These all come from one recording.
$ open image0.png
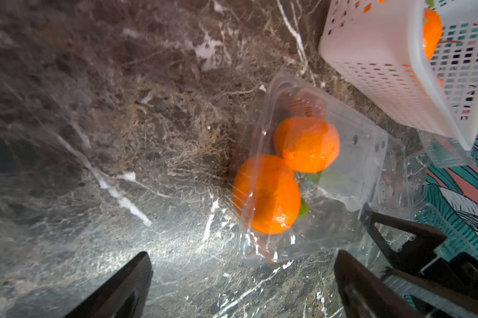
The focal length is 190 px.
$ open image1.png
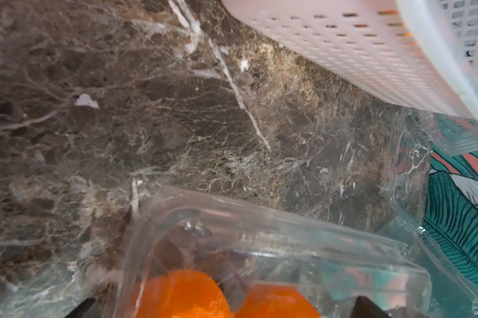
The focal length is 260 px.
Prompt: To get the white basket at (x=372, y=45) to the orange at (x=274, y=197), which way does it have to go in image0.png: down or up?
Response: down

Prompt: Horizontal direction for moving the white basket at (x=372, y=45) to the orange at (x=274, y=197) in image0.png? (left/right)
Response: left

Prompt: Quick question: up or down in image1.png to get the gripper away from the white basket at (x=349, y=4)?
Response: down

